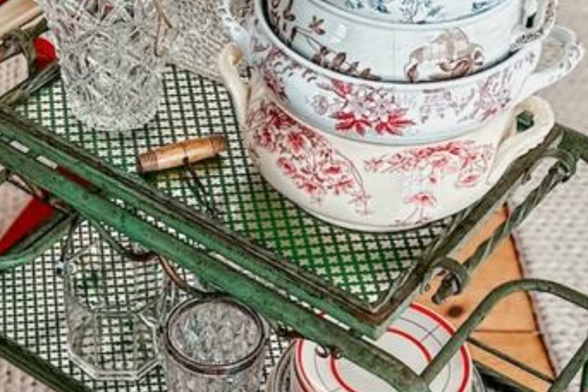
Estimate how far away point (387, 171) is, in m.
1.102
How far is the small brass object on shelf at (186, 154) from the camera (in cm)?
117.7
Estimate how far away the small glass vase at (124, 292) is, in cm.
147.4
